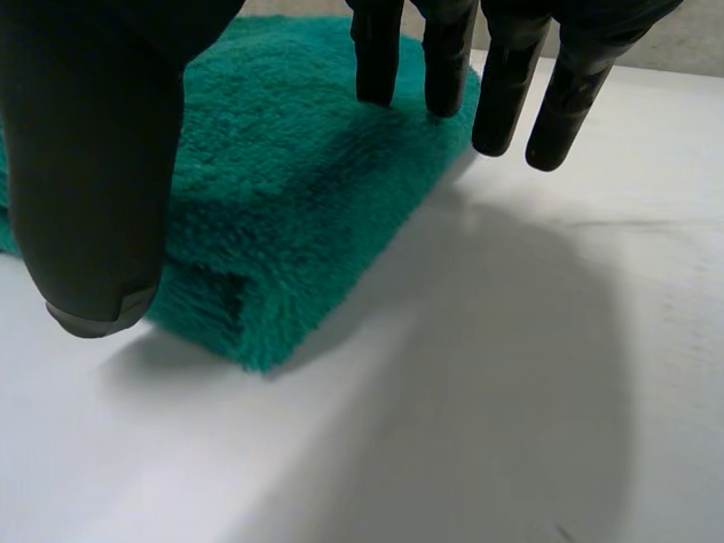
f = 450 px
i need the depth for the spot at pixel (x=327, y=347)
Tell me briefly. The depth of the spot at pixel (x=327, y=347) is 4.6 in.
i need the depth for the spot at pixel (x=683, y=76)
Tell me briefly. The depth of the spot at pixel (x=683, y=76) is 20.1 in.
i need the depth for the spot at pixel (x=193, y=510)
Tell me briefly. The depth of the spot at pixel (x=193, y=510) is 3.2 in.
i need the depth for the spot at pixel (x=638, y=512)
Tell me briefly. The depth of the spot at pixel (x=638, y=512) is 3.2 in.
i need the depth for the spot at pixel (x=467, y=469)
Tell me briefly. The depth of the spot at pixel (x=467, y=469) is 3.4 in.
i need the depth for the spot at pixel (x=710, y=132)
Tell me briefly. The depth of the spot at pixel (x=710, y=132) is 11.7 in.
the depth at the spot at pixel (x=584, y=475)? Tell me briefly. Measured from the camera, the spot at pixel (x=584, y=475) is 3.4 in away.
